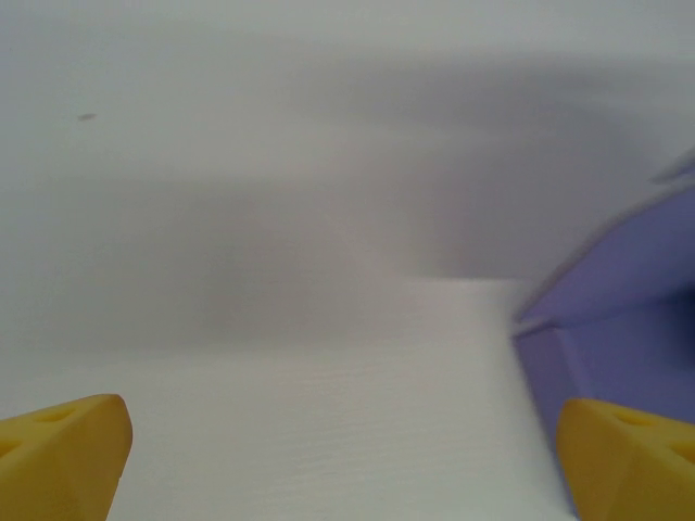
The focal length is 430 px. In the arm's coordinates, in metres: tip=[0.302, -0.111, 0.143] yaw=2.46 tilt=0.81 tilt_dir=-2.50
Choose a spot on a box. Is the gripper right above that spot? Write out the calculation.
Box: at (619, 304)
Going straight down, the gripper lands at: (288, 409)
Error right in the picture ~ 0.181 m
Error up in the picture ~ 0.054 m
Picture right, in the arm's axes = (cos(yaw), sin(yaw)) = (cos(2.46), sin(2.46)) = (-0.777, 0.630)
Picture up, in the arm's axes = (-sin(yaw), cos(yaw)) = (-0.630, -0.777)
Move = error right * picture right + error up * picture up = 0.181 * (-0.777, 0.630) + 0.054 * (-0.630, -0.777) = (-0.175, 0.072) m
New position = tip + move = (0.302, -0.111) + (-0.175, 0.072) = (0.127, -0.039) m
Distance to move = sqrt((-0.175)**2 + 0.072**2) = 0.189 m
Lined up (within 0.02 m)? 0.189 >= 0.02, so no
